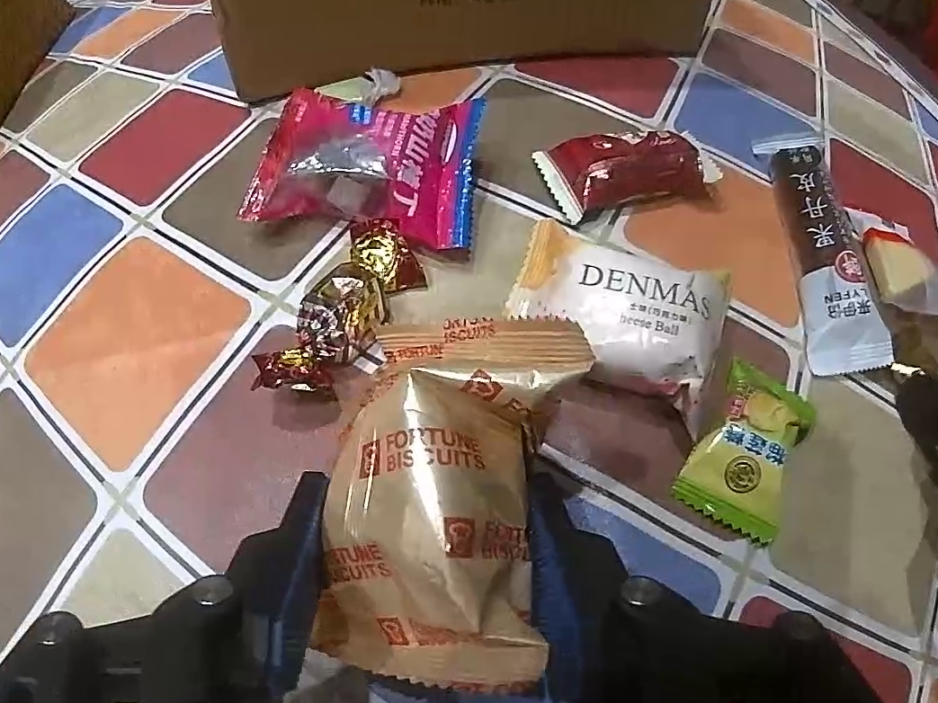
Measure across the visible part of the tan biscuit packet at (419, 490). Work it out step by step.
Real span ~ 3.7 cm
Endpoints: (332, 477), (526, 507)
Apparent span = sqrt((526 - 332)**2 + (507 - 477)**2) = 196 px
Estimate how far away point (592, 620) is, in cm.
7.4
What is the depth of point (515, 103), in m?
0.21
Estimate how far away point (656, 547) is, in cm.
12.1
